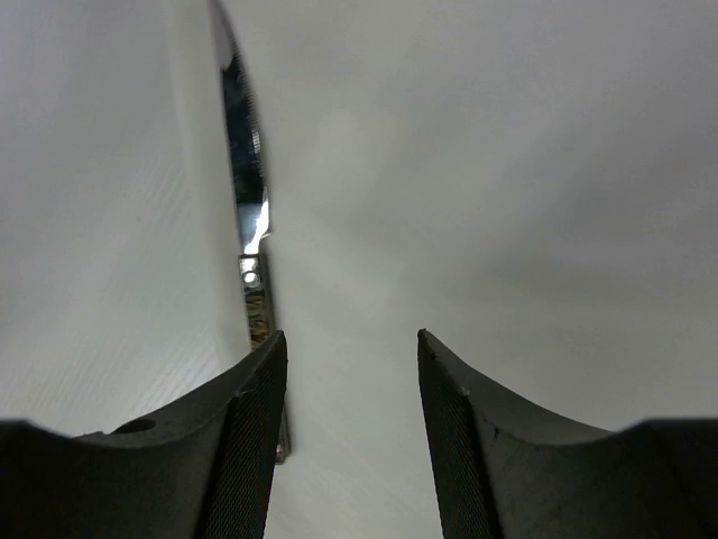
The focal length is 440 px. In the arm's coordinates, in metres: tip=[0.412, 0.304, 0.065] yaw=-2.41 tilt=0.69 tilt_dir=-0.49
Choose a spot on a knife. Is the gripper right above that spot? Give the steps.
Knife: pixel (248, 213)
Where the gripper would land: (385, 290)
Error right in the image ≈ -0.067 m
Error up in the image ≈ 0.033 m
Image right, in the arm's axes = (cos(yaw), sin(yaw)) = (cos(-2.41), sin(-2.41)) = (-0.744, -0.668)
Image up, in the arm's axes = (-sin(yaw), cos(yaw)) = (0.668, -0.744)
Move = error right × image right + error up × image up = -0.067 × (-0.744, -0.668) + 0.033 × (0.668, -0.744) = (0.072, 0.020) m
Target = tip + move = (0.412, 0.304) + (0.072, 0.020) = (0.484, 0.324) m
Distance to move = √(0.072² + 0.020²) = 0.075 m
Lined up (within 0.02 m)? 0.075 ≥ 0.02, so no
